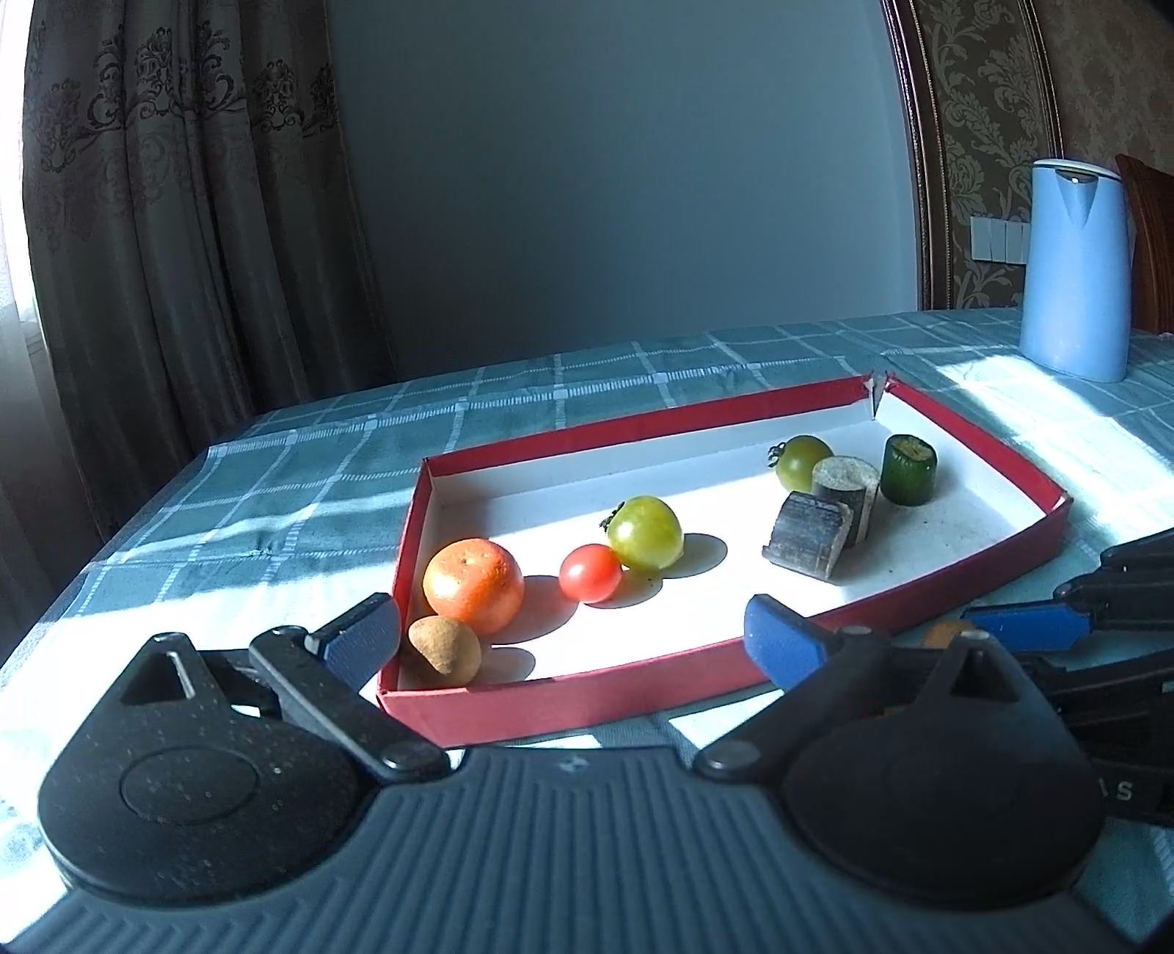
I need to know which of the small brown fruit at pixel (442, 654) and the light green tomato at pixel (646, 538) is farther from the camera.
light green tomato
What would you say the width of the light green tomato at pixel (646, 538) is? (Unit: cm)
3.2
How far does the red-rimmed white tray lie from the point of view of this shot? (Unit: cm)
22.2
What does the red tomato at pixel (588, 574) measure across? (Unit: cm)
2.7
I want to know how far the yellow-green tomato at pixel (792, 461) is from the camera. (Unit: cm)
27.5
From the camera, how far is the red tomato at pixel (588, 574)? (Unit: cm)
22.8
